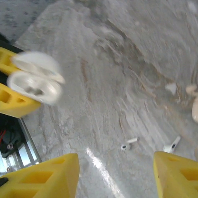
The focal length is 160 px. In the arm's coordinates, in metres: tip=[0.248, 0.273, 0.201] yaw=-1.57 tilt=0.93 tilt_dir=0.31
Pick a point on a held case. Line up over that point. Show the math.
Held case: pixel (33, 84)
Spot straight below the gripper: (161, 166)
Offset right in the picture ≈ -0.076 m
Offset up in the picture ≈ 0.066 m
Picture right, in the arm's axes = (cos(yaw), sin(yaw)) = (cos(-1.57), sin(-1.57)) = (0.001, -1.000)
Picture up, in the arm's axes = (-sin(yaw), cos(yaw)) = (1.000, 0.001)
Move = offset right · picture right + offset up · picture up = -0.076 · (0.001, -1.000) + 0.066 · (1.000, 0.001) = (0.066, 0.076) m
Goal = tip + move = (0.248, 0.273) + (0.066, 0.076) = (0.314, 0.349) m
Length of the move = √(0.066² + 0.076²) = 0.101 m
Lined up already (within 0.02 m)? 0.101 ≥ 0.02, so no
